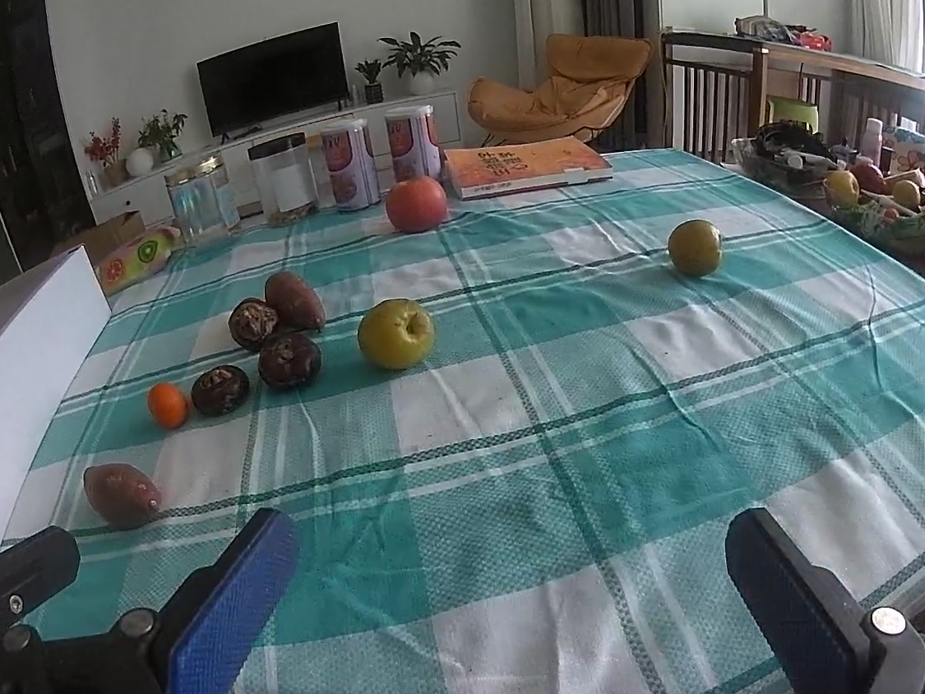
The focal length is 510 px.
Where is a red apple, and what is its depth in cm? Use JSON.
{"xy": [417, 206], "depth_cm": 52.5}
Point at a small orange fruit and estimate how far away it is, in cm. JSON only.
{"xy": [165, 403], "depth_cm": 29.9}
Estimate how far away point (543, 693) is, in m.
0.168
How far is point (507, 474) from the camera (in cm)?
26.4
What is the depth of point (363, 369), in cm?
35.0
